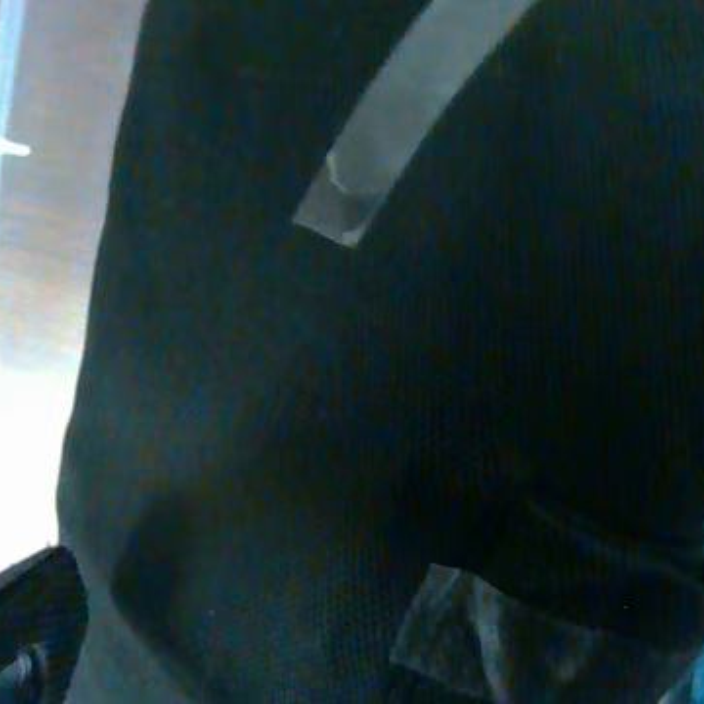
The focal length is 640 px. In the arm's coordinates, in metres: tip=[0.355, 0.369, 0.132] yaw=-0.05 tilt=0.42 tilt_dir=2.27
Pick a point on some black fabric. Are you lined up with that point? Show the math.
Black fabric: at (352, 368)
Where the gripper would land: (499, 401)
Gap right in the image ≈ -0.007 m
Gap up in the image ≈ 0.032 m
Image right, in the arm's axes = (cos(yaw), sin(yaw)) = (cos(-0.05), sin(-0.05)) = (0.999, -0.050)
Image up, in the arm's axes = (-sin(yaw), cos(yaw)) = (0.050, 0.999)
Move = gap right × image right + gap up × image up = -0.007 × (0.999, -0.050) + 0.032 × (0.050, 0.999) = (-0.005, 0.032) m
Goal = tip + move = (0.355, 0.369) + (-0.005, 0.032) = (0.350, 0.401) m
Length of the move = √((-0.005)² + 0.032²) = 0.032 m
Lined up (within 0.02 m)? 0.032 ≥ 0.02, so no
